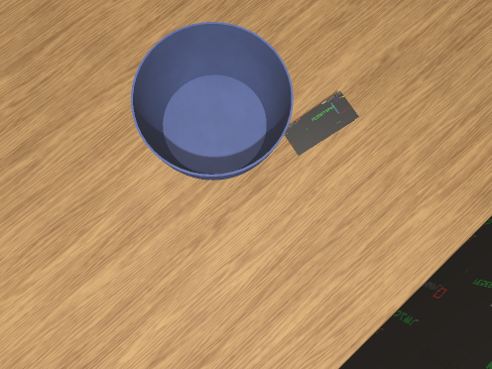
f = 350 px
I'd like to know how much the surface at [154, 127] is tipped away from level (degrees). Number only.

80

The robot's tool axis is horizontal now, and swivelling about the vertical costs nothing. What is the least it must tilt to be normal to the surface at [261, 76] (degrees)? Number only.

9

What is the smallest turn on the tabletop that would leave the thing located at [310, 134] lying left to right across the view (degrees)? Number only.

33

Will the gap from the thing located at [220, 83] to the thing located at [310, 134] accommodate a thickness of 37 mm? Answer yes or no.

no

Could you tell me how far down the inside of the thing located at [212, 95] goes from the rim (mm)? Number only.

107

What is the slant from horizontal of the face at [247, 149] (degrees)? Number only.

0

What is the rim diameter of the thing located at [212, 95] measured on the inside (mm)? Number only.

163

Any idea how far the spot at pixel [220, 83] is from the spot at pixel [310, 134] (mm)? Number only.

139

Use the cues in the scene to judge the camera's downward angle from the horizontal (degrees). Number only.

83

